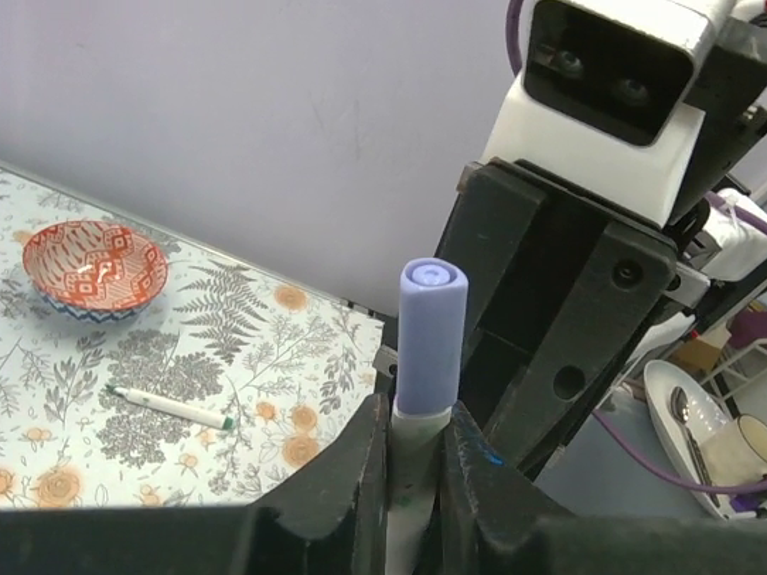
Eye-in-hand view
[request] Teleop here, how wide is the purple cap near (x=433, y=283) so I can set the jaws? Answer in a sentence.
[reply] Width-wise, the purple cap near (x=433, y=283) comes in at 1.2 centimeters.
[request] Which is the more faraway one, the white pen near (x=153, y=401) or the dark-handled utensil near (x=678, y=407)? Answer in a sentence.
[reply] Between the white pen near (x=153, y=401) and the dark-handled utensil near (x=678, y=407), the object deeper in the scene is the dark-handled utensil.
[request] Find the distance between the white pen near (x=153, y=401) and the purple cap near (x=433, y=283). Answer in a sentence.
[reply] The segment joining the white pen near (x=153, y=401) and the purple cap near (x=433, y=283) has a length of 47.3 centimeters.
